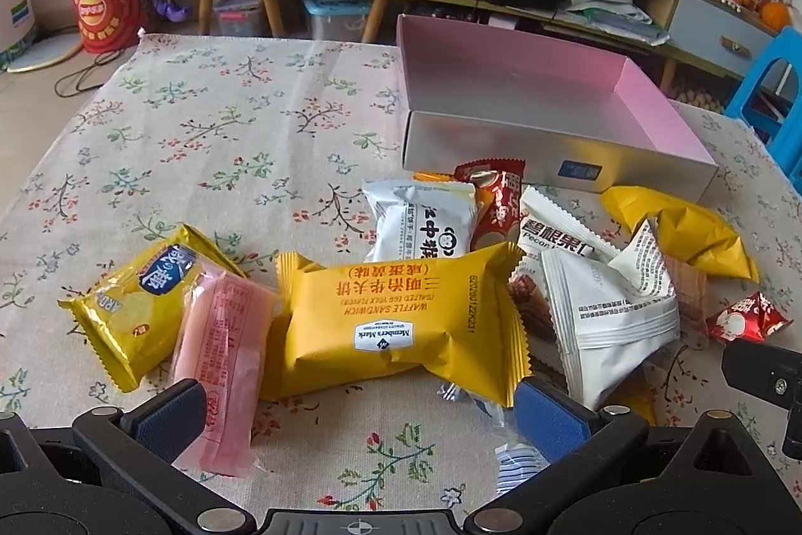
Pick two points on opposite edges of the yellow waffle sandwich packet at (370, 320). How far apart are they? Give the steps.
True size ≈ 10.8 cm
Edges: (275, 318), (521, 324)
Size in pixels = √((521 - 275)² + (324 - 318)²) = 246 px
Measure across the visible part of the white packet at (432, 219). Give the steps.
True size ≈ 5.4 cm
Edges: (377, 221), (476, 218)
Size in pixels = √((476 - 377)² + (221 - 218)²) = 99 px
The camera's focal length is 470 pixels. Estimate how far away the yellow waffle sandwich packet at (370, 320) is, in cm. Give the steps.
Depth = focal length × true size / size in pixels = 470 × 10.8 / 246 = 20.6 cm
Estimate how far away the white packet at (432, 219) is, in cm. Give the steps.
Depth = focal length × true size / size in pixels = 470 × 5.4 / 99 = 25.6 cm
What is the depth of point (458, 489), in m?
0.182
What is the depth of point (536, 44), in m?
0.416
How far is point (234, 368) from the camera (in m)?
0.185
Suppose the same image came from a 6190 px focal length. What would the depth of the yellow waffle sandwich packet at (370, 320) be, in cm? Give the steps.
Depth = focal length × true size / size in pixels = 6190 × 10.8 / 246 = 271.8 cm
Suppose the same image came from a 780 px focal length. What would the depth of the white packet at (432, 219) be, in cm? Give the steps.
Depth = focal length × true size / size in pixels = 780 × 5.4 / 99 = 42.5 cm
